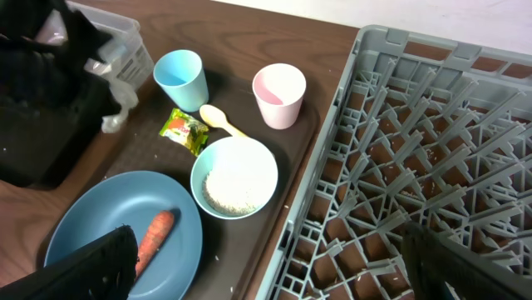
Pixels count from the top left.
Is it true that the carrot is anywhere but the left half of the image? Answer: no
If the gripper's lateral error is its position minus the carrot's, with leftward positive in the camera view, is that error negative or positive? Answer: negative
